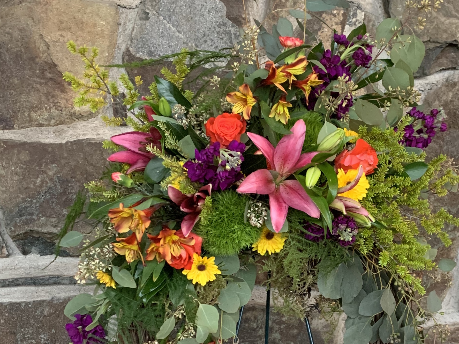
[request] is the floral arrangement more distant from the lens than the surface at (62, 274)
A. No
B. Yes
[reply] A.
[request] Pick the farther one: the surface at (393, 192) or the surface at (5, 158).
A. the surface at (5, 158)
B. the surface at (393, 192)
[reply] A.
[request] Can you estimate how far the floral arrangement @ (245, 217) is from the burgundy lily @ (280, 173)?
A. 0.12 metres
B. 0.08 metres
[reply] B.
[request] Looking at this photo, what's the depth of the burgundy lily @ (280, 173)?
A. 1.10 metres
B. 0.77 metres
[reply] A.
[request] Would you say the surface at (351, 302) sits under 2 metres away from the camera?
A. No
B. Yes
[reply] B.
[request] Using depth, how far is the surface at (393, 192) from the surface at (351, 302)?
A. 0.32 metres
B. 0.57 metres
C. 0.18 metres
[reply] C.
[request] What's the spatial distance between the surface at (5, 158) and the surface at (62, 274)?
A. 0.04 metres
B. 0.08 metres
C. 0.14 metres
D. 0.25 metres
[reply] D.
